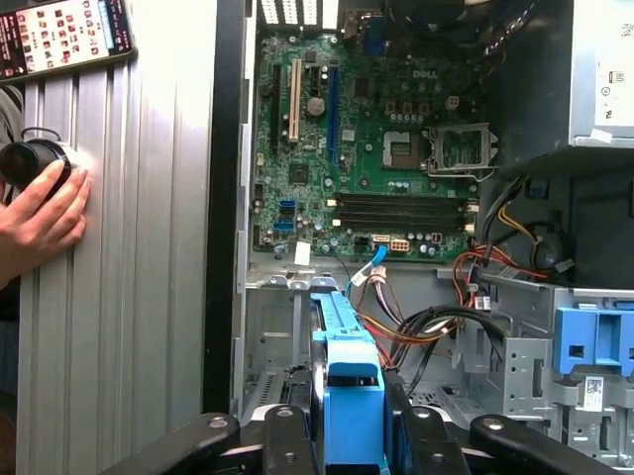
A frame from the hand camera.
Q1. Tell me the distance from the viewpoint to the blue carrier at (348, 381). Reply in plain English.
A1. The blue carrier at (348, 381) appears at a camera distance of 136 mm.

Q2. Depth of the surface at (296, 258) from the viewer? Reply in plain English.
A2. Measured from the camera, the surface at (296, 258) is 373 mm away.

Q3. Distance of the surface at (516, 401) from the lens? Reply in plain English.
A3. Judging by eye, the surface at (516, 401) is 285 mm from the camera.

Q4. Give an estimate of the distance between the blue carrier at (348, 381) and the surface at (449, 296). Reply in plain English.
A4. The blue carrier at (348, 381) and the surface at (449, 296) are 337 mm apart.

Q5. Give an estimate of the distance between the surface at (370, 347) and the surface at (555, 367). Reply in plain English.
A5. A string stretched from the surface at (370, 347) to the surface at (555, 367) would measure 212 mm.

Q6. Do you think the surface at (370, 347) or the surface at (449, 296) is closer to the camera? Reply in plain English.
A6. Comparing the surface at (370, 347) with the surface at (449, 296), the nearer to the camera is the surface at (370, 347).

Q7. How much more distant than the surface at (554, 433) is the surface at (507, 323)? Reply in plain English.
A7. Depth-wise, the surface at (507, 323) exceeds the surface at (554, 433) by 63 mm.

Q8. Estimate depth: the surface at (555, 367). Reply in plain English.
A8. The camera sees the surface at (555, 367) at a depth of 280 mm.

